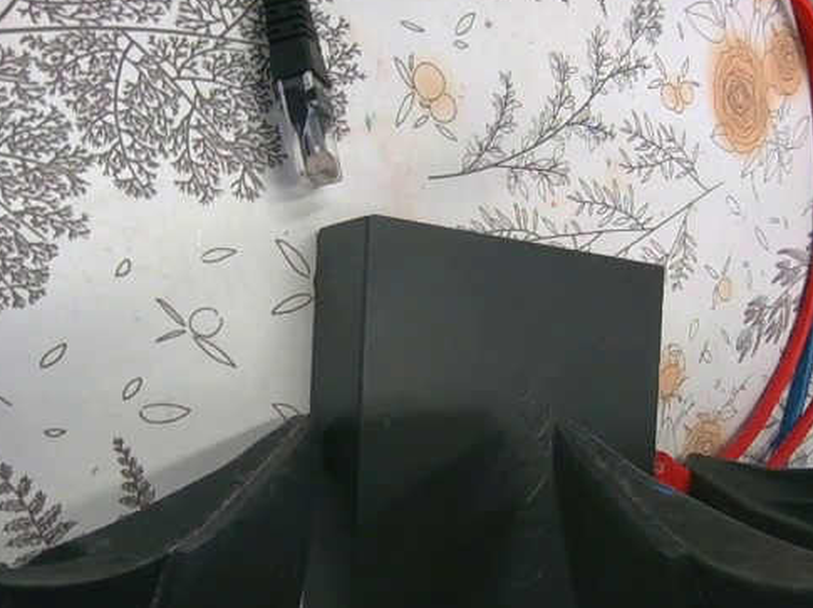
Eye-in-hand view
In a horizontally flipped copy of this photo, which side would the switch be on compared with the loose black plug, right or left?
left
From the camera's viewpoint, should the switch be moved left or right to close the sideways gap to the loose black plug?
left
